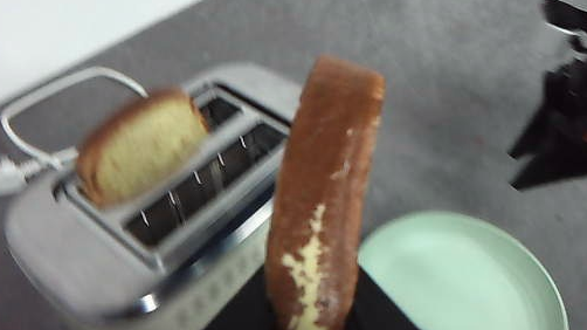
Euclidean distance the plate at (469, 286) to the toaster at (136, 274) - 340 mm
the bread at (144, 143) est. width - 61 mm
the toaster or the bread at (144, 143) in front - the toaster
